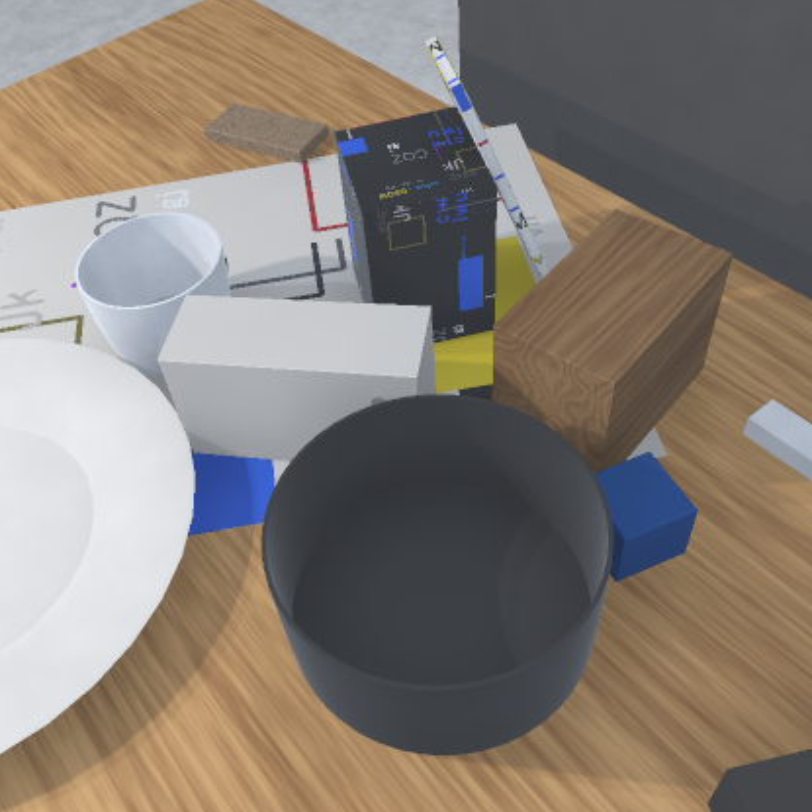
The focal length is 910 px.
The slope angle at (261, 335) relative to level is 0°.
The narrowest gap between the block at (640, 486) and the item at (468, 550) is 6 mm.
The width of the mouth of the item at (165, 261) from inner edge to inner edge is 72 mm.
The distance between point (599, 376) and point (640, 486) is 49 mm.
